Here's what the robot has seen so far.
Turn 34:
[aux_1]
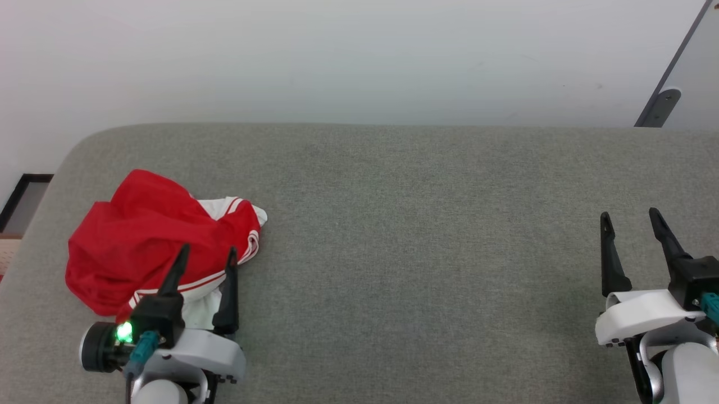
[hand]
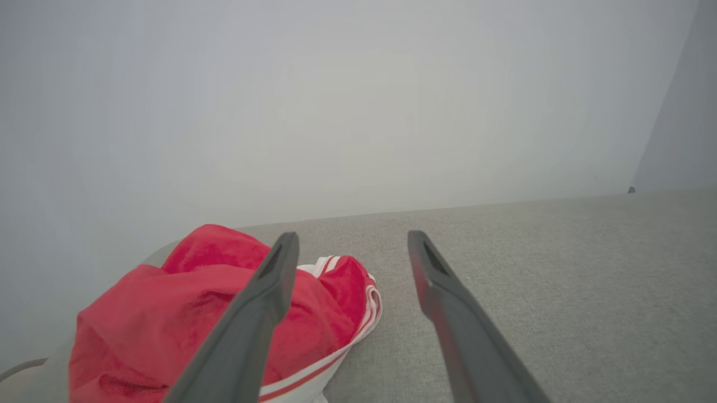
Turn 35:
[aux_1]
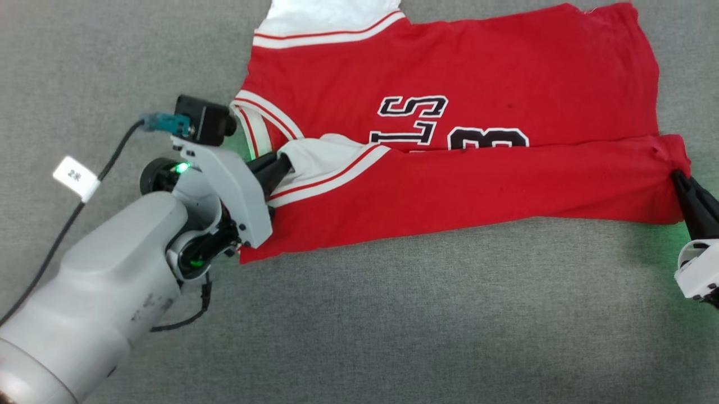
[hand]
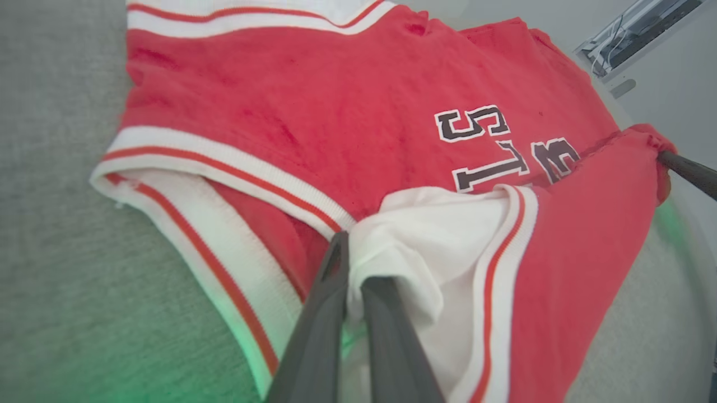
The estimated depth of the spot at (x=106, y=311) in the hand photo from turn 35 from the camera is 85 mm.
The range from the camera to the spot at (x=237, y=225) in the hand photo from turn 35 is 96 mm.
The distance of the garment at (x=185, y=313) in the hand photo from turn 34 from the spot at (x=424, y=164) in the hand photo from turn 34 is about 492 mm.
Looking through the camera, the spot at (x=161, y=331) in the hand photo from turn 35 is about 89 mm away.
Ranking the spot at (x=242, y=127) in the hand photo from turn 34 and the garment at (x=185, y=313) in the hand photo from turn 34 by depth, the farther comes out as the spot at (x=242, y=127) in the hand photo from turn 34.
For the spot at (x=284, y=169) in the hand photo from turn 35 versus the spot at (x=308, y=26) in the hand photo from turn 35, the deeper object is the spot at (x=308, y=26) in the hand photo from turn 35.
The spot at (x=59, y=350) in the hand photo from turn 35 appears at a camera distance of 75 mm.
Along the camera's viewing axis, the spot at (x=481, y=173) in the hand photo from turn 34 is 592 mm out.
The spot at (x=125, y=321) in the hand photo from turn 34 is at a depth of 169 mm.
